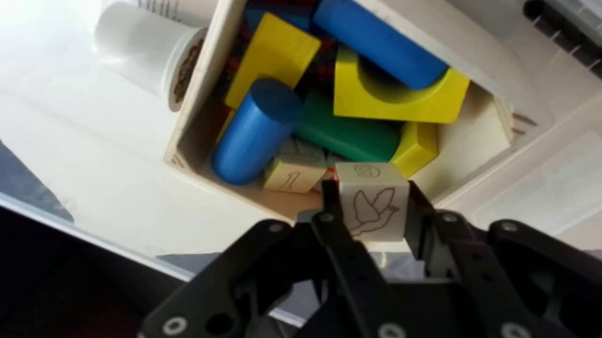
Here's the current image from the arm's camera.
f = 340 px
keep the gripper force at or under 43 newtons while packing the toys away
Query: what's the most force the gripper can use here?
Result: 43 newtons
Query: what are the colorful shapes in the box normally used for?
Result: building and stacking in play
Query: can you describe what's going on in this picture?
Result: a black gripper is holding a pale wooden cube with a bird outline on it, near an open box of colorful toy blocks. the blocks in the box are blue, yellow, green and plain wood. a white container lies beside the box on a light surface.
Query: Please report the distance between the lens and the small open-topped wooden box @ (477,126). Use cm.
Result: Approx. 16.5 cm.
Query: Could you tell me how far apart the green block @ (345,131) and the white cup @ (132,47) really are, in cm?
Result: Approx. 11.7 cm.
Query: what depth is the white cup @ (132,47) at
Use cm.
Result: Approx. 16.9 cm.
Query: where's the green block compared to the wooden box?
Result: the green block is inside the wooden box.
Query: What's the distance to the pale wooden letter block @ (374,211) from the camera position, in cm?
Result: Approx. 15.0 cm.
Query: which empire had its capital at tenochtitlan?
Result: the aztec empire
